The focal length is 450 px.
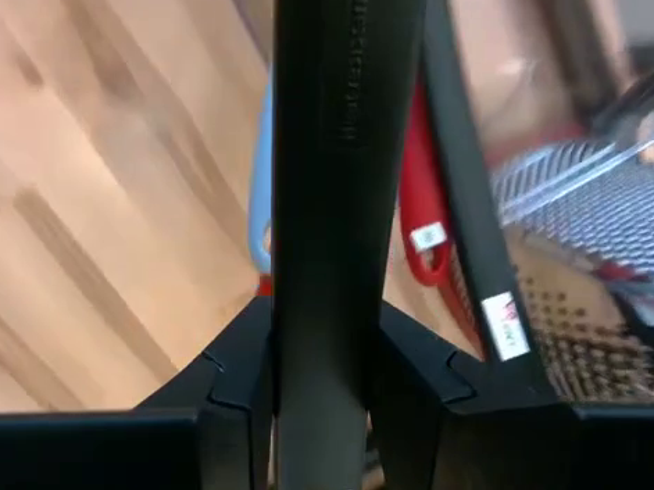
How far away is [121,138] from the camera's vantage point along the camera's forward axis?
0.843ft

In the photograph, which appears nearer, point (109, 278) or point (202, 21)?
point (202, 21)

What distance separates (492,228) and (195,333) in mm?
207

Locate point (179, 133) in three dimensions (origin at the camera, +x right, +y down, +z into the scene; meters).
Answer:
(-0.089, -0.067, 0.263)

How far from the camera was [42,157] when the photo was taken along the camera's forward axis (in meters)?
0.251

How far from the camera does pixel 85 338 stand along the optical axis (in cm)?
28.9

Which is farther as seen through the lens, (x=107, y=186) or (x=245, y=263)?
(x=245, y=263)

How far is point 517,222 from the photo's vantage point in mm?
203

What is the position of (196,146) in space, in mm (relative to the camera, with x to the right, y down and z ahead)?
(-80, -60, 268)

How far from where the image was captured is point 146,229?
0.906 feet

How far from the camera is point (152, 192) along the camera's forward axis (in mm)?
270

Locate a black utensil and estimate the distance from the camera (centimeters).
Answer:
(340, 176), 6.9 centimeters

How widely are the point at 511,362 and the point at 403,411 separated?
115 mm

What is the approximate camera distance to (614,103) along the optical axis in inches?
11.18

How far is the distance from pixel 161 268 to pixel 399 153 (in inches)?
9.77

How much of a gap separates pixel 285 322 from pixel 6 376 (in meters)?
0.306

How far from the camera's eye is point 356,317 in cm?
8.1

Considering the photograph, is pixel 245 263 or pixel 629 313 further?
pixel 245 263
